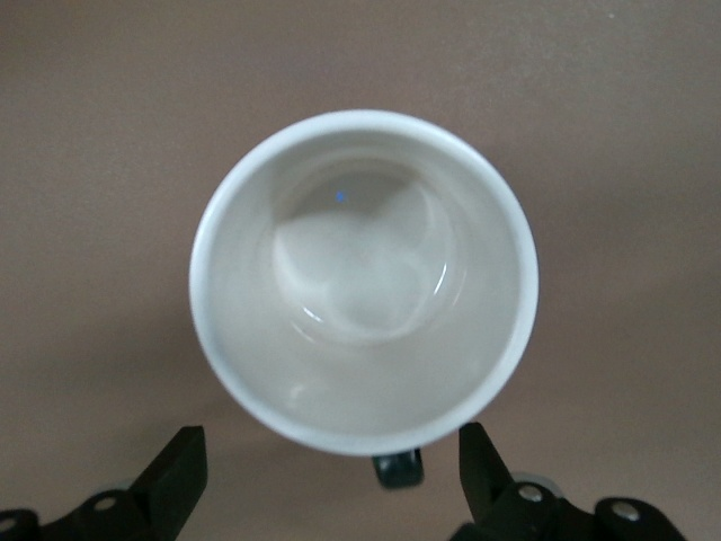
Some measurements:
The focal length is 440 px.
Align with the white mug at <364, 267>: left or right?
Right
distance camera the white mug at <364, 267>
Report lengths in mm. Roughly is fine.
195 mm
